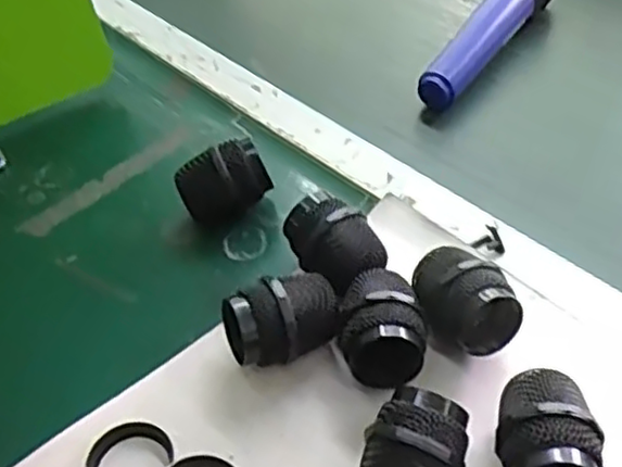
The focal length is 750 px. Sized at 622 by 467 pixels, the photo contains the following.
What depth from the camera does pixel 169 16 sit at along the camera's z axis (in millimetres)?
910

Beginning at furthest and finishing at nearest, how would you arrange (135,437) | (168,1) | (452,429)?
1. (168,1)
2. (135,437)
3. (452,429)

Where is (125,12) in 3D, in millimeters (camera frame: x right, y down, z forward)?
(-176, -209, 723)

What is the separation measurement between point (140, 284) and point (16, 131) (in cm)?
21.6

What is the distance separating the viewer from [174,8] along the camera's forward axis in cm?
92.1

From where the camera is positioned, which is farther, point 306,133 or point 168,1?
point 168,1

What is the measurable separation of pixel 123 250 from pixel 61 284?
0.148 feet

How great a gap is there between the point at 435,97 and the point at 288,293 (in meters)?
0.247

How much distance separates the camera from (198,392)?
0.424m

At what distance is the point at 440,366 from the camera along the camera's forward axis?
0.409 meters

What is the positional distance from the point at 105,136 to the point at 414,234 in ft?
0.882

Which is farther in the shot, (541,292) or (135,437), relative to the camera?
(541,292)

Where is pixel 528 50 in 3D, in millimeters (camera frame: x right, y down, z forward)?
(187, -158, 648)

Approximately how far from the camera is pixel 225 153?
49.5 centimetres

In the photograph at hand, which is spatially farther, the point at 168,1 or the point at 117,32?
the point at 168,1

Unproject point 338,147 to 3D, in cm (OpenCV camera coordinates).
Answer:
(2.0, -6.4, 56.3)

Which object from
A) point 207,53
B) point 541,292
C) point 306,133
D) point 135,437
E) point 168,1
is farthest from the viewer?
point 168,1

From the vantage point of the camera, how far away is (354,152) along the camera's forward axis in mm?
556

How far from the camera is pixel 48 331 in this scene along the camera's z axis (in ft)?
1.555

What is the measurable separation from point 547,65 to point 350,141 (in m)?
0.197

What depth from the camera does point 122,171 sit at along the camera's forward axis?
1.851 feet

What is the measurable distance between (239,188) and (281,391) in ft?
0.460

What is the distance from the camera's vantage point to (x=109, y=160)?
59.0cm
